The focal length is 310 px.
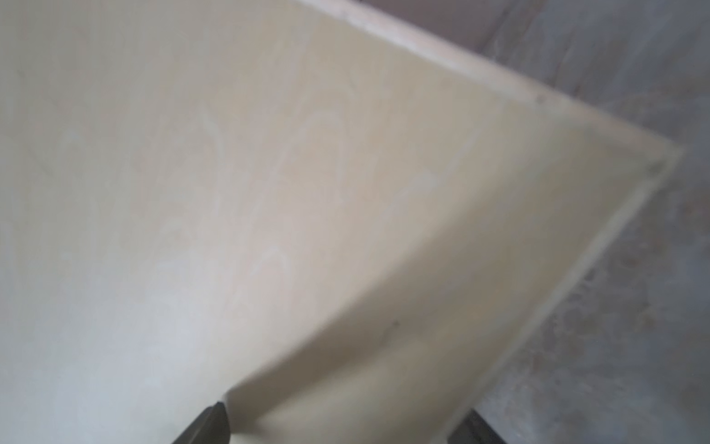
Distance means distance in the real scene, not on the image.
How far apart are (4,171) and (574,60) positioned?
0.650ft

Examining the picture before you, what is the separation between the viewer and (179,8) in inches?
2.56

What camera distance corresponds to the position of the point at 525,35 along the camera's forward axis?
15.9cm

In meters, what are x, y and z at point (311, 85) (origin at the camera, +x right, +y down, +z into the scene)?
(-0.009, -0.025, 0.062)

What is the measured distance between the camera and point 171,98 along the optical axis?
0.070m

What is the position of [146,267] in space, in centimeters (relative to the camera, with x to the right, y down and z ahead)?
(-5.9, 1.2, 8.3)

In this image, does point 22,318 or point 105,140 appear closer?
point 105,140

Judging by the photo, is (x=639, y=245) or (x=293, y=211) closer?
(x=293, y=211)

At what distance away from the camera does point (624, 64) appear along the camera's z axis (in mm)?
108

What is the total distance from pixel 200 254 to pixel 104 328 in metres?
0.048

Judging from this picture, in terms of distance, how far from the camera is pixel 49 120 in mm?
79

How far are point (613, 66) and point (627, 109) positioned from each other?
18 mm

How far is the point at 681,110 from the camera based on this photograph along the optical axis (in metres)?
0.090

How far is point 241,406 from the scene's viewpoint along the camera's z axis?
0.090 m

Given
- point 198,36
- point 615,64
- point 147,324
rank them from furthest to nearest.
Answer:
point 615,64 > point 147,324 > point 198,36

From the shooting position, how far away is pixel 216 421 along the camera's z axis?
0.080 metres

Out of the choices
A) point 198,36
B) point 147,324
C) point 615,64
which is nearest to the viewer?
point 198,36

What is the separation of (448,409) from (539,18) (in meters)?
0.164

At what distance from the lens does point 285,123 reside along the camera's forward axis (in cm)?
6.5

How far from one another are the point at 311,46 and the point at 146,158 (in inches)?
1.95

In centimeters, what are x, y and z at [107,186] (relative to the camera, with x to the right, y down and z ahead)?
(-6.7, -0.9, 8.0)

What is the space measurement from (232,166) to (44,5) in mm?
58
